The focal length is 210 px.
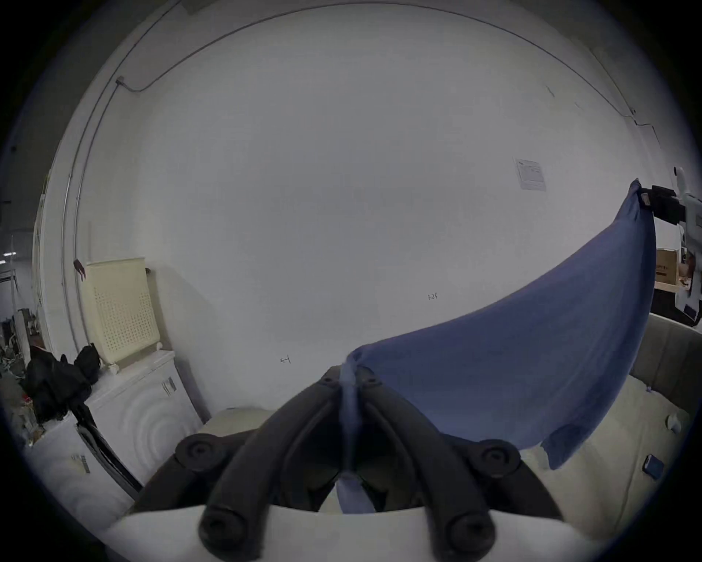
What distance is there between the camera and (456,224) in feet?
2.451

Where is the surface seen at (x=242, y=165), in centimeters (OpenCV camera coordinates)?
(-47.8, -51.0, 74.8)

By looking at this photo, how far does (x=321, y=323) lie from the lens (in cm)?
80.9

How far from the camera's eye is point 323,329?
0.811m

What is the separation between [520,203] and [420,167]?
0.524 m

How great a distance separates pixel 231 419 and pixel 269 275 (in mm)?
713

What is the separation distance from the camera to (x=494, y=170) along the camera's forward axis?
70.9 centimetres

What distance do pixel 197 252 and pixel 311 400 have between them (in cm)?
102.8

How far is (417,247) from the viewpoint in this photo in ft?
2.506

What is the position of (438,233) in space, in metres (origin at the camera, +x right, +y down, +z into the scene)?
(0.342, -0.185, 0.755)

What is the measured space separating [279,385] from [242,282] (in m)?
0.494

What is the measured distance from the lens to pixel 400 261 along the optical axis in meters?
0.772

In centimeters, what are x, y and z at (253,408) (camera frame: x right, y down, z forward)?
(-48.9, 64.0, 84.8)

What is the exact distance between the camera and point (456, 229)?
74.9 centimetres

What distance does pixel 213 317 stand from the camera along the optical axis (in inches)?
32.79

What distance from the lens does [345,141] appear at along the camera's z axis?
2.379ft

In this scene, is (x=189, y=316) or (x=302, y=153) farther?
(x=189, y=316)

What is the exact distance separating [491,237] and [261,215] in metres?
0.961

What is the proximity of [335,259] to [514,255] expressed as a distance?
31.29 inches
